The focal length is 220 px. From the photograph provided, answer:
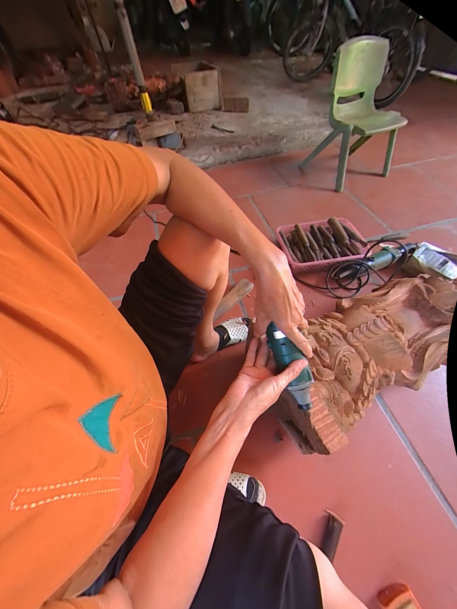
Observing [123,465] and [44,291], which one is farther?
[123,465]

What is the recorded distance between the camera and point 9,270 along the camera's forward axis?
17.2 centimetres

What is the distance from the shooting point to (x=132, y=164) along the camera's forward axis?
0.849ft

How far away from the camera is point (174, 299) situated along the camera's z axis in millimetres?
366

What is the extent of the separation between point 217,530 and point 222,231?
14.41 inches

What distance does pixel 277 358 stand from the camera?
37.6cm

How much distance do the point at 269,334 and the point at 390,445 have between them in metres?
0.49

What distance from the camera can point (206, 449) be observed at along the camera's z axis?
0.944 feet

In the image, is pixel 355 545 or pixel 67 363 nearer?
pixel 67 363

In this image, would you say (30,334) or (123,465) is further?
(123,465)

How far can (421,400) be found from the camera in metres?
0.61

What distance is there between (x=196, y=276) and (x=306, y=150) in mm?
1647

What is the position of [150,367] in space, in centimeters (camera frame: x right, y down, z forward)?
(-12.2, 9.9, 34.7)

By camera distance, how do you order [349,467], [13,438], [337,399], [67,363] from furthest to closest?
1. [349,467]
2. [337,399]
3. [67,363]
4. [13,438]

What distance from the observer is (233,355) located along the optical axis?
2.282ft

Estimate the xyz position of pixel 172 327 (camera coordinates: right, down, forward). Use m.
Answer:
(-0.100, 0.042, 0.395)

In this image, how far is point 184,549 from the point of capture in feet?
0.74

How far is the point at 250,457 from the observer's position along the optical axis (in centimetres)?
56.3

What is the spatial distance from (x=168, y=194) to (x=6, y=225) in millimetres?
200

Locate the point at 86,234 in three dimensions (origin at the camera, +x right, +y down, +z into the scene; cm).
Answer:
(-16.7, -8.2, 26.1)

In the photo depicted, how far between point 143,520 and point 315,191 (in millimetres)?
1436

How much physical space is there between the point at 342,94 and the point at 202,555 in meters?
1.69

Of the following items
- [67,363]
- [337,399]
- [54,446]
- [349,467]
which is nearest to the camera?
[54,446]
